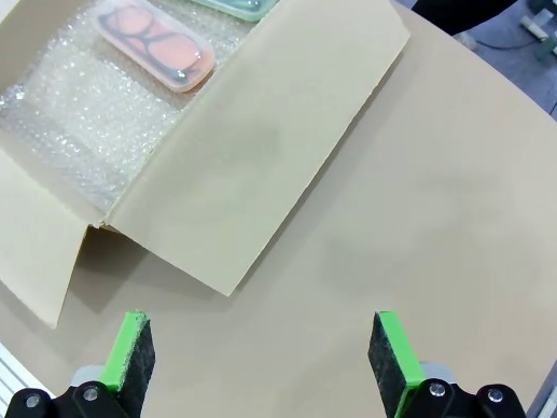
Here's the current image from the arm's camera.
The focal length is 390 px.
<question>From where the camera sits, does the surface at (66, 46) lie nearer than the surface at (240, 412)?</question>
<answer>No</answer>
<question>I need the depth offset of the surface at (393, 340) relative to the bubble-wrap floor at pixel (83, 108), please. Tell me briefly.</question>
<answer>Looks like -254 millimeters.</answer>
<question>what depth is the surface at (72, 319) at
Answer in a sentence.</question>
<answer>I'd estimate 351 millimeters.</answer>
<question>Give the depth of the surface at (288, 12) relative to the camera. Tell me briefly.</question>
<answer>About 306 millimeters.</answer>
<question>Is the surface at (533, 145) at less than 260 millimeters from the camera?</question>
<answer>No</answer>
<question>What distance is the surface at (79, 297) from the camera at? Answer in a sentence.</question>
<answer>The camera is 355 millimeters from the surface at (79, 297).</answer>
